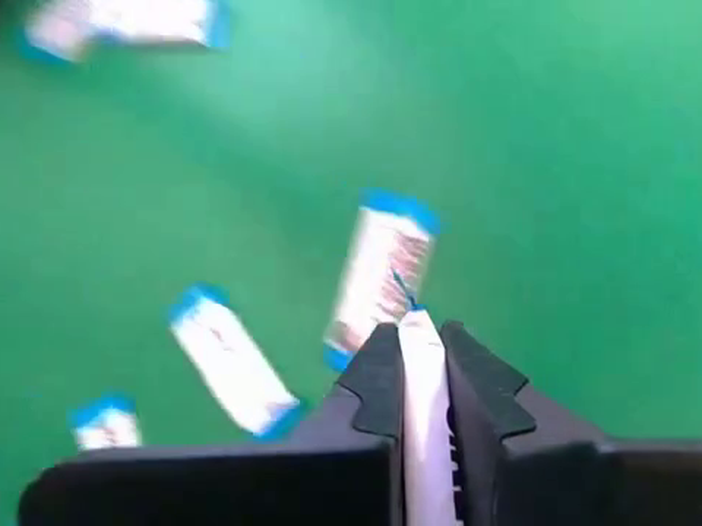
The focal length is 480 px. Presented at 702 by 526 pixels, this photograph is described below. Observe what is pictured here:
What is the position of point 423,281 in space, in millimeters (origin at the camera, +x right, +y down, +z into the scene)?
(36, 9, 237)

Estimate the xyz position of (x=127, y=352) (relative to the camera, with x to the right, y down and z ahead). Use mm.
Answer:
(-135, 55, 296)

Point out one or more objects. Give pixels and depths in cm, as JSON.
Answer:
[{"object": "slim white-and-blue bar", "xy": [423, 402], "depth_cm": 8.1}]

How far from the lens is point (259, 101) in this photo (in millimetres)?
284

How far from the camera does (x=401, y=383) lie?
7.7 cm

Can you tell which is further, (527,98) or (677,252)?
(527,98)

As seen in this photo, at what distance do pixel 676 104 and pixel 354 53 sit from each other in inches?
6.46

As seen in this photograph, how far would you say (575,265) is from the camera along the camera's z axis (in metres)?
0.212

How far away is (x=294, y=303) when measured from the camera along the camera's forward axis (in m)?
0.260

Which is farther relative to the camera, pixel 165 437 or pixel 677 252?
pixel 165 437

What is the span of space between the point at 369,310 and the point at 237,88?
0.525 ft

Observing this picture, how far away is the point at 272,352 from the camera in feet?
0.855

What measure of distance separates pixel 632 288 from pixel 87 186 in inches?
12.96

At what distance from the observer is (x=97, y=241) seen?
315 millimetres

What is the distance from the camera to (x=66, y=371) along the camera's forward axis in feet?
1.019

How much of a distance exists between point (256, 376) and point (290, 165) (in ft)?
0.387

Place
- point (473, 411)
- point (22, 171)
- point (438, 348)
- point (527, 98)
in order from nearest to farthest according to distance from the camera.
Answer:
point (473, 411)
point (438, 348)
point (527, 98)
point (22, 171)

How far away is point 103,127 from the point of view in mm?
325
